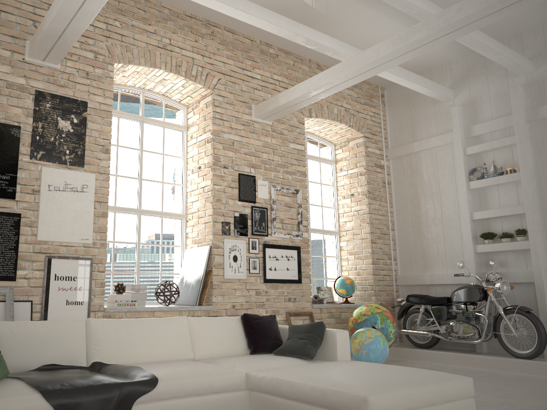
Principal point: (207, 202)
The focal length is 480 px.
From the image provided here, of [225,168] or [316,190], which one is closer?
[225,168]

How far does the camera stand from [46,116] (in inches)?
203

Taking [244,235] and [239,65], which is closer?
[244,235]

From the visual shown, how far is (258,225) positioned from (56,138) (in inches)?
115

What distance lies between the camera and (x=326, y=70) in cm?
577

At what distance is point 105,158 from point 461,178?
5402 mm

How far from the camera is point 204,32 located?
6622 mm

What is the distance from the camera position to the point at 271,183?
6.87 meters

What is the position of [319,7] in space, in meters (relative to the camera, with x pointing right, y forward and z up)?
(1.49, 6.39, 2.62)

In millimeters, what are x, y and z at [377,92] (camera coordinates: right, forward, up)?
(3105, 8722, 2024)

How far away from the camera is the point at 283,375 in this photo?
10.9 feet

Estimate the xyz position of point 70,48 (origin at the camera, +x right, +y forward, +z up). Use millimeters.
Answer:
(-1432, 4957, 1601)

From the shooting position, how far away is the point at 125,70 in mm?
6026

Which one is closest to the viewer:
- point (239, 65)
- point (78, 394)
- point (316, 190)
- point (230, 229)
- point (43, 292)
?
point (78, 394)

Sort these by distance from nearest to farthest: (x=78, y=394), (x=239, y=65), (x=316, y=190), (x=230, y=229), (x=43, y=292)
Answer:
(x=78, y=394) → (x=43, y=292) → (x=230, y=229) → (x=239, y=65) → (x=316, y=190)

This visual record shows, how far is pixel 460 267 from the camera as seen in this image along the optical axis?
6618 millimetres

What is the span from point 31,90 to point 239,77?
2.98 metres

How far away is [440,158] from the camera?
7804 mm

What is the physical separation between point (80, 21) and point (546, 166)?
6300 millimetres

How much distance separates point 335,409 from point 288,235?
4101mm

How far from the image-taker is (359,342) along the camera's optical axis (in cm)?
548

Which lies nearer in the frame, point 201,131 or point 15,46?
point 15,46

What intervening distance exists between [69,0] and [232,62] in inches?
122
